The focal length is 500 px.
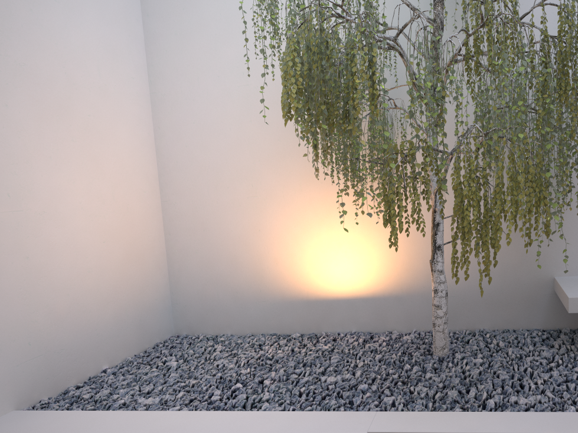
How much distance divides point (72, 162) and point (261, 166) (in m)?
1.25

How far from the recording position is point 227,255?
4.41 m

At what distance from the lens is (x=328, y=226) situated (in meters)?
4.07

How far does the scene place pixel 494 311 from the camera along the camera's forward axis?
360 centimetres

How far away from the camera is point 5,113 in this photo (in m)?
3.39

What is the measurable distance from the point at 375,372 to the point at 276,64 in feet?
8.21

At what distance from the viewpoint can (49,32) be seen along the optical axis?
3.71 meters

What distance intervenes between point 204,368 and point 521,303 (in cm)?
235

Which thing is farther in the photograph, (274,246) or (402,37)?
(274,246)

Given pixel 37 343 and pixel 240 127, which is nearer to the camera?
pixel 37 343

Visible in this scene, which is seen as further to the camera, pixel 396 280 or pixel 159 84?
pixel 159 84

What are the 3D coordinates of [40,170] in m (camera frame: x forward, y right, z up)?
(3.57, -1.46, 0.27)

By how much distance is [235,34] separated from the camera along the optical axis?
424 cm

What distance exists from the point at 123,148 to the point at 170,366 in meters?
1.67

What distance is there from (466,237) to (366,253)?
185 cm

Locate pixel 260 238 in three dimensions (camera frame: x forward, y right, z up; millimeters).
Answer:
(4288, -216, -185)

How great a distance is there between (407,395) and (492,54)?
1.86 metres

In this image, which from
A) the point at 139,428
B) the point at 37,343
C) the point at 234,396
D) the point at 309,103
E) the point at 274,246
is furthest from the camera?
the point at 274,246

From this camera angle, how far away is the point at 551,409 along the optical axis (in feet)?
7.32

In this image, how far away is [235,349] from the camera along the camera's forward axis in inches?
160

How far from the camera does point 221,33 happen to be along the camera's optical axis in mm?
4284

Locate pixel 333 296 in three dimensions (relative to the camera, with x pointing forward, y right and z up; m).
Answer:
(4.09, 0.36, -0.65)

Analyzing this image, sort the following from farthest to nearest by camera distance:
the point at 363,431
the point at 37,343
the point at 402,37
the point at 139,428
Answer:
the point at 402,37, the point at 37,343, the point at 139,428, the point at 363,431
